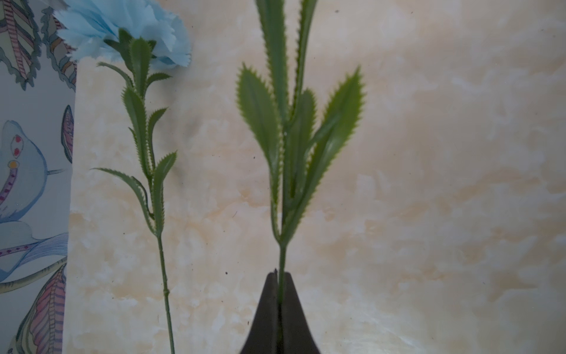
The camera is separated from the surface at (414, 69) by 132 millimetres.
The photo places the surface at (447, 138) at a depth of 127 millimetres.
The distance between the lens and the surface at (211, 308) is 149 millimetres.
In the depth comparison of the surface at (125, 312) and the surface at (404, 165), the closer one is the surface at (404, 165).
The distance between the camera and the surface at (218, 191) comes out to 152 millimetres.
The photo places the surface at (116, 147) at a depth of 169 millimetres.
A straight line from the surface at (116, 147) to the surface at (125, 312) would be 127 millimetres long.
